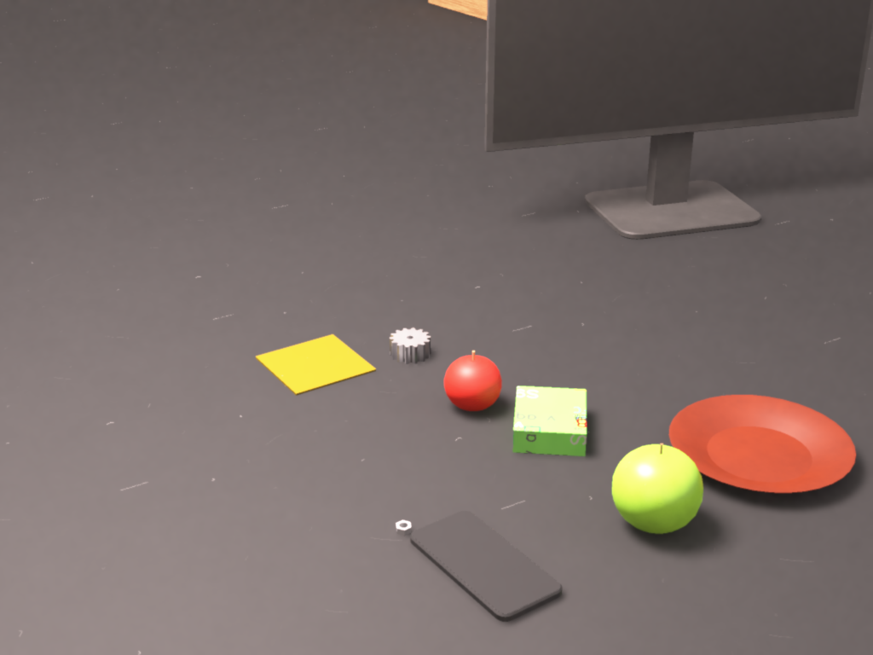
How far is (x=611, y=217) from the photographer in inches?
70.60

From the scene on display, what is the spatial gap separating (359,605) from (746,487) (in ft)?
1.261

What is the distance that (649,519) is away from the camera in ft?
3.637

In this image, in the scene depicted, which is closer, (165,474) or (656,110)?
(165,474)

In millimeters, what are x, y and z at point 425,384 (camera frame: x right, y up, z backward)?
(-12, -63, -1385)

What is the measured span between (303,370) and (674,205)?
69.5cm

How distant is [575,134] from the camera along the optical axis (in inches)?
68.27

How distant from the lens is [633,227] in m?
1.760

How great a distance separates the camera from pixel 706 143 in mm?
2111

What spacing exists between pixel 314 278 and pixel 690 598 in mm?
742

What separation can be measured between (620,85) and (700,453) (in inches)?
25.95

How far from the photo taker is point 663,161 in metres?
1.805

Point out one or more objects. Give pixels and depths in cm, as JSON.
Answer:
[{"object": "monitor", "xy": [667, 87], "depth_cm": 174.3}, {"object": "plate", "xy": [763, 443], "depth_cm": 126.9}]

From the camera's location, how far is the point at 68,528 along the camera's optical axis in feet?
3.766

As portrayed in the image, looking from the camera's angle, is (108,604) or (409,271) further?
(409,271)

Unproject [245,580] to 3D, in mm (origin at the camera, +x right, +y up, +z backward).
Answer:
(-165, -218, -1082)

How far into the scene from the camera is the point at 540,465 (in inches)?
48.88

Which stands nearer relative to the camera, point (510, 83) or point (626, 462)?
point (626, 462)
